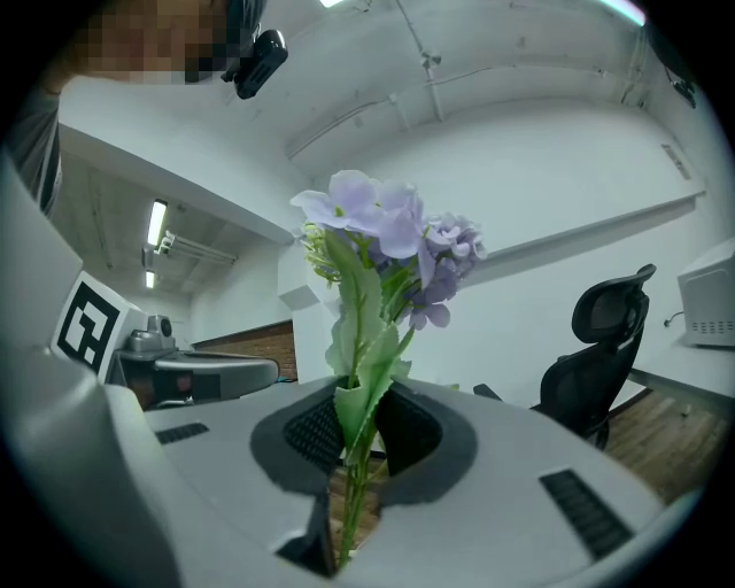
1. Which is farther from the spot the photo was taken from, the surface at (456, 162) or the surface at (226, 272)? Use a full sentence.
Ranking the surface at (456, 162) and the surface at (226, 272) by depth, the farther comes out as the surface at (226, 272).
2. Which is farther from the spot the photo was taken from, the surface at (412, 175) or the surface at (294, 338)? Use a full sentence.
Ranking the surface at (412, 175) and the surface at (294, 338) by depth, the farther comes out as the surface at (294, 338).
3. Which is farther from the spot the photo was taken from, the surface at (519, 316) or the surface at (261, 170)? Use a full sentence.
Ranking the surface at (519, 316) and the surface at (261, 170) by depth, the farther comes out as the surface at (261, 170).
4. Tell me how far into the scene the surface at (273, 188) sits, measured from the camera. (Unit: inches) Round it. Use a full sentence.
The surface at (273, 188) lies at roughly 45 in from the camera.
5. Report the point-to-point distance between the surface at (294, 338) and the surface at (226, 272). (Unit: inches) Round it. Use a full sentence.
The distance from the surface at (294, 338) to the surface at (226, 272) is 66 in.
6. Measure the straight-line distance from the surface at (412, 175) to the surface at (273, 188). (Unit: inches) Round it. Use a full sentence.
The estimated distance from the surface at (273, 188) to the surface at (412, 175) is 42 in.
